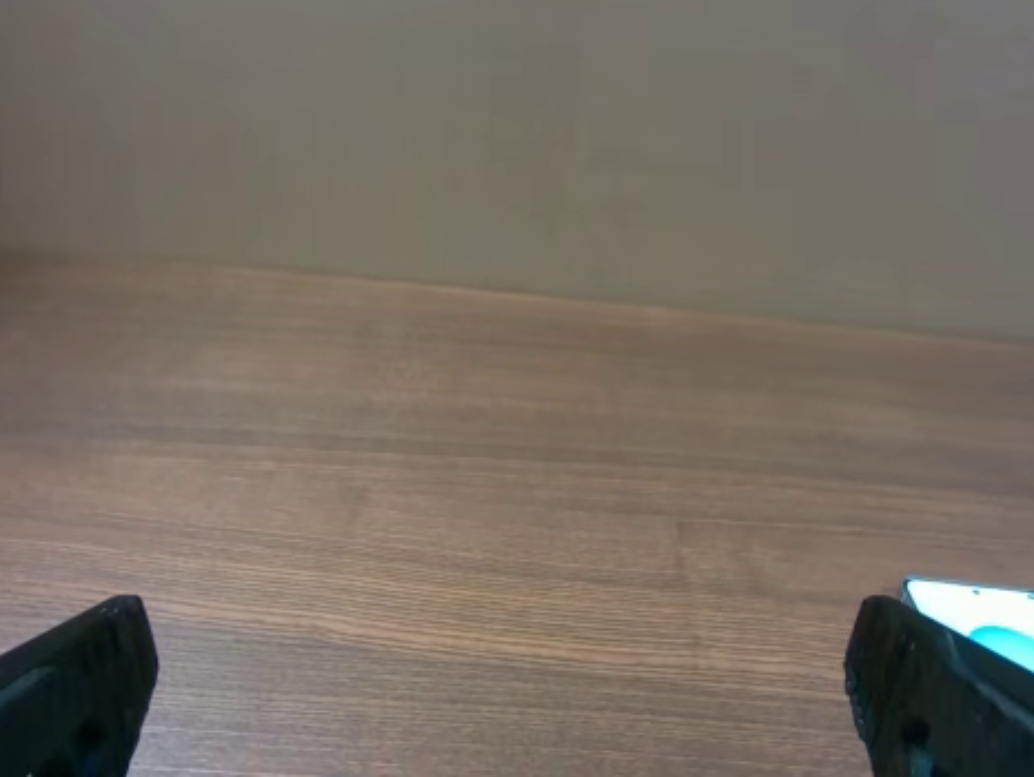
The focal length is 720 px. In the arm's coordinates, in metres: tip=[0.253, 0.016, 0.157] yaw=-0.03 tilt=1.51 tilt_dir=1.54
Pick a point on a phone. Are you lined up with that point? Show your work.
Phone: pixel (1008, 620)
Spot straight below the gripper: below the picture
Gap right in the picture: about 0.244 m
Gap up in the picture: about 0.166 m
Picture right, in the arm's axes = (cos(yaw), sin(yaw)) = (cos(-0.03), sin(-0.03)) = (1.000, -0.030)
Picture up, in the arm's axes = (-sin(yaw), cos(yaw)) = (0.030, 1.000)
Move = gap right * picture right + gap up * picture up = 0.244 * (1.000, -0.030) + 0.166 * (0.030, 1.000) = (0.249, 0.159) m
New position = tip + move = (0.253, 0.016) + (0.249, 0.159) = (0.502, 0.175) m
Distance to move = sqrt(0.249^2 + 0.159^2) = 0.295 m
Lined up (within 0.02 m)? 0.295 >= 0.02, so no
